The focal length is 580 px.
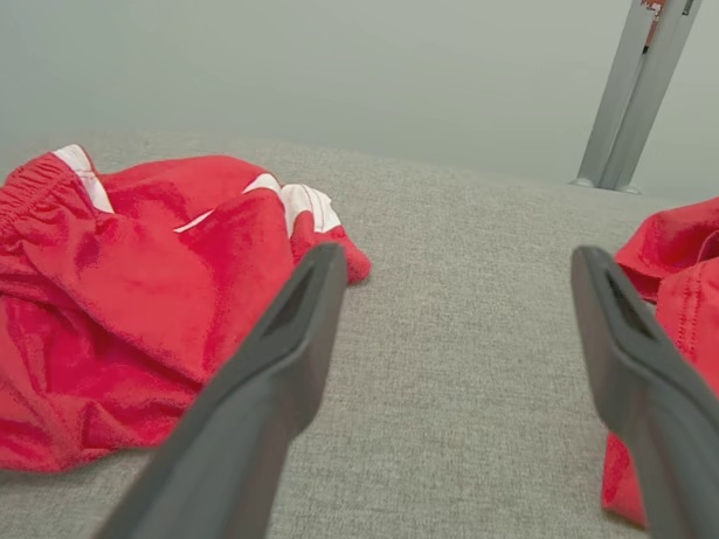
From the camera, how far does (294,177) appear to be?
38.7cm

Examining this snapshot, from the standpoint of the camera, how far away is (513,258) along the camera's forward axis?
1.047 ft

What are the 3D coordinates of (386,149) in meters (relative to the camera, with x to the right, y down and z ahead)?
(0.036, -0.157, 0.735)

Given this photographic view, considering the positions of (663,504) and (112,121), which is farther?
(112,121)

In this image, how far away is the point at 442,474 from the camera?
21.1 cm

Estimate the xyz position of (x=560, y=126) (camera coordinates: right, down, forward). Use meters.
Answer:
(0.254, -0.181, 0.684)

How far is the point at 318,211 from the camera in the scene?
1.070 ft

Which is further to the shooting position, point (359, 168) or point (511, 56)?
point (511, 56)

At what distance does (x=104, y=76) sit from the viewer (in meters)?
0.73

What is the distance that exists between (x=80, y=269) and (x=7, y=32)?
0.65 metres

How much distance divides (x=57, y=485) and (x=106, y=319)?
2.19 inches

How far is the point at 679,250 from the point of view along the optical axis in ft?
0.94

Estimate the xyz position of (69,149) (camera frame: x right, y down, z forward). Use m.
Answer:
(-0.132, -0.056, 0.276)

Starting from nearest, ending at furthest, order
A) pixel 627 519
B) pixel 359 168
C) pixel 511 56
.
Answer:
pixel 627 519 < pixel 359 168 < pixel 511 56

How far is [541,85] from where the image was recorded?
658 mm

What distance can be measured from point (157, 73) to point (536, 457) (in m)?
0.67

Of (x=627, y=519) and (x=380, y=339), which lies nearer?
(x=627, y=519)

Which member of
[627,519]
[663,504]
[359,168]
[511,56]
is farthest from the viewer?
[511,56]

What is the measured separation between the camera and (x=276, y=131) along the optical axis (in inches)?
29.24

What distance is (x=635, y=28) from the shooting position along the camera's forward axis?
0.61 meters

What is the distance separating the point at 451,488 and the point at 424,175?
0.25 metres

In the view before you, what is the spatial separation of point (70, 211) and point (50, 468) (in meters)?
0.10

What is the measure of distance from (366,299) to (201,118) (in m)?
0.55
